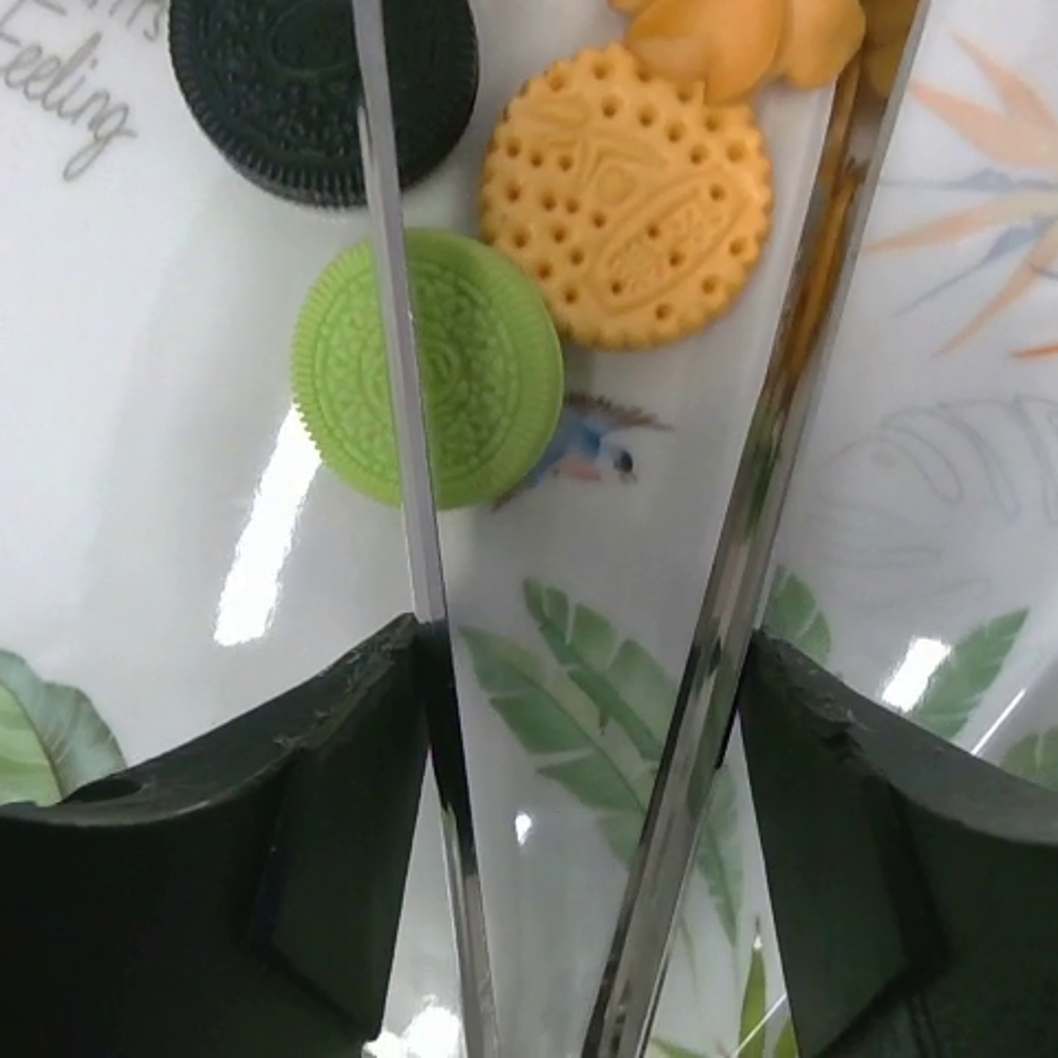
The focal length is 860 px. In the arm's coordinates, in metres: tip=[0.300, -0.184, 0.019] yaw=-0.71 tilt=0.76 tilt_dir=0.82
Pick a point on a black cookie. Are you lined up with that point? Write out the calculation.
Black cookie: at (267, 67)
Spot straight below the gripper: (588, 642)
Error right in the image ≈ -0.050 m
Error up in the image ≈ 0.092 m
Image right, in the arm's axes = (cos(yaw), sin(yaw)) = (cos(-0.71), sin(-0.71)) = (0.758, -0.652)
Image up, in the arm's axes = (-sin(yaw), cos(yaw)) = (0.652, 0.758)
Move = error right · image right + error up · image up = -0.050 · (0.758, -0.652) + 0.092 · (0.652, 0.758) = (0.022, 0.102) m
Target = tip + move = (0.300, -0.184) + (0.022, 0.102) = (0.322, -0.082) m
Distance to move = √(0.022² + 0.102²) = 0.104 m
Lined up (within 0.02 m)? 0.104 ≥ 0.02, so no
